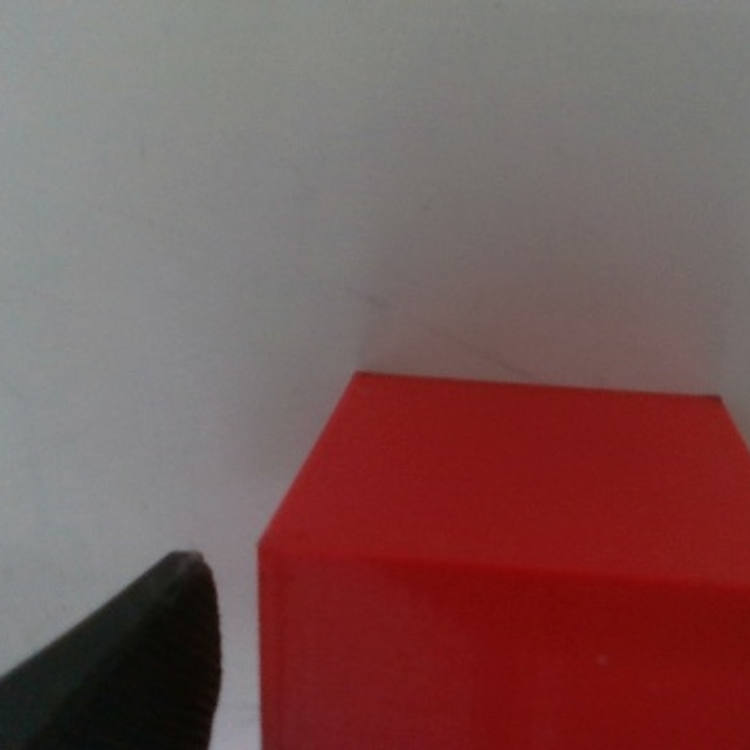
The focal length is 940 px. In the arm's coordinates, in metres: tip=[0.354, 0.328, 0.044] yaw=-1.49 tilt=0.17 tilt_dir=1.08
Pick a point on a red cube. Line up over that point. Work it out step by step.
Red cube: at (536, 563)
Going straight down, the gripper lands at: (495, 625)
Gap right in the picture ≈ 0.006 m
Gap up in the picture ≈ 0.021 m
Picture right, in the arm's axes = (cos(yaw), sin(yaw)) = (cos(-1.49), sin(-1.49)) = (0.081, -0.997)
Picture up, in the arm's axes = (-sin(yaw), cos(yaw)) = (0.997, 0.081)
Move = gap right × picture right + gap up × picture up = 0.006 × (0.081, -0.997) + 0.021 × (0.997, 0.081) = (0.021, -0.004) m
Goal = tip + move = (0.354, 0.328) + (0.021, -0.004) = (0.375, 0.324) m
Length of the move = √(0.021² + (-0.004)²) = 0.021 m
Lined up already (within 0.02 m)? 0.021 ≥ 0.02, so no
